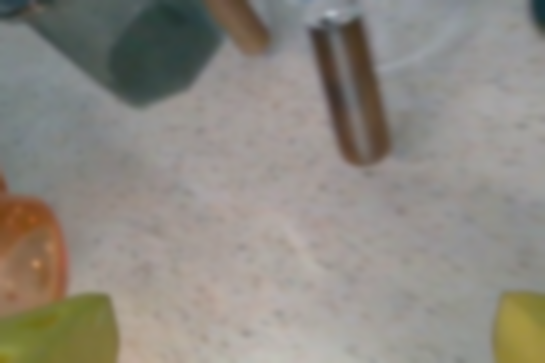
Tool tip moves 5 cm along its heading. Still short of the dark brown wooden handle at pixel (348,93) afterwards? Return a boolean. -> true
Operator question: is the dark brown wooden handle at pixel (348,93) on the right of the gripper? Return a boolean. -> true
